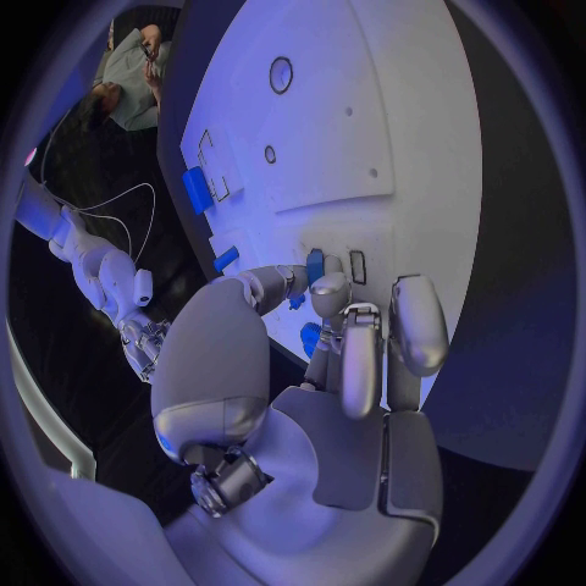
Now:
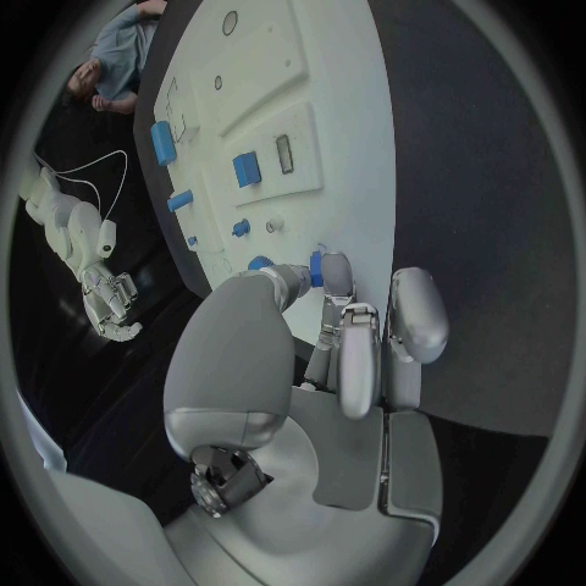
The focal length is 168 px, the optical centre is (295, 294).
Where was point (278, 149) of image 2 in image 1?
[351, 260]
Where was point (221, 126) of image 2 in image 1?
[277, 205]
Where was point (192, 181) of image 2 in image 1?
[237, 239]
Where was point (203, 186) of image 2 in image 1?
[250, 248]
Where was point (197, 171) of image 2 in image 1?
[242, 232]
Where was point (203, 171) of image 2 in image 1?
[250, 234]
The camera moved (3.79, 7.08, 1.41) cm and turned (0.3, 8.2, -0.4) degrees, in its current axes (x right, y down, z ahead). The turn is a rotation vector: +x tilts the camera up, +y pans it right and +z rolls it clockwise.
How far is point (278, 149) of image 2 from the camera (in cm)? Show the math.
Same point in image 1: (351, 260)
Lens distortion: too large to triangulate
Depth ≈ 11.1 cm
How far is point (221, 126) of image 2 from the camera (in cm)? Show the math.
Same point in image 1: (277, 205)
Lens distortion: too large to triangulate
Depth ≈ 12.4 cm
